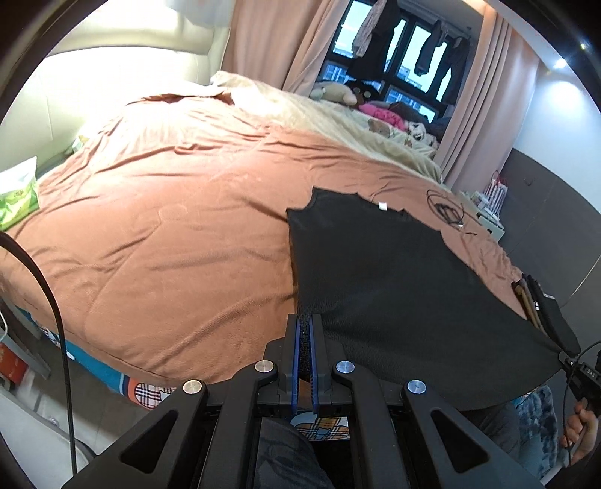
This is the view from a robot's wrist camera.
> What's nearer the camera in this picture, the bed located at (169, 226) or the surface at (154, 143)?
Closer: the bed located at (169, 226)
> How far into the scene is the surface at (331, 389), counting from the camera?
About 0.071m from the camera.
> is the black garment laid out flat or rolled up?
laid out flat
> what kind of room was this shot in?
It's a bedroom with clothes hanging by the window.
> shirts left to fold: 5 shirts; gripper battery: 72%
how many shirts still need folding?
5 shirts
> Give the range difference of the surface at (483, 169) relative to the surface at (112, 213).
About 1.095m.
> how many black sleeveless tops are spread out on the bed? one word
One
